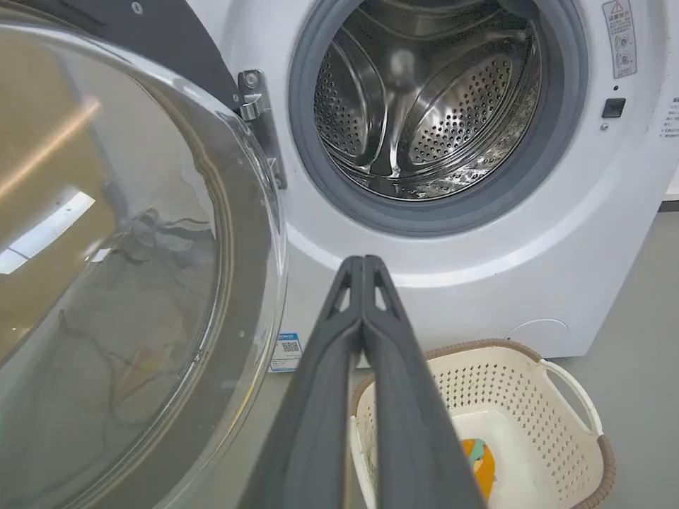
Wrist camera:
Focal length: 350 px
(1) Give the 3D distance separating the spot at column 395, row 44 and the spot at column 468, row 22.
Solution: 5.6 inches
(2) Give me the range from the camera to the spot at column 468, row 22.
Solution: 23.2 inches
(3) From the camera, how far is the spot at column 395, row 44?
Solution: 26.0 inches
(4) If you stretched a string from the spot at column 530, row 232 straight to the spot at column 544, row 215, how long would it be?
Solution: 1.2 inches
(5) Between the spot at column 530, row 232 and the spot at column 615, row 91, which is at greater depth?
Solution: the spot at column 530, row 232
(6) Guess how far the spot at column 486, row 240 is from the lens.
Solution: 19.0 inches
(7) How far away does the spot at column 316, row 283 sit from the point where this was shot?
Solution: 20.7 inches
(8) distance camera the spot at column 544, row 215
Solution: 17.8 inches
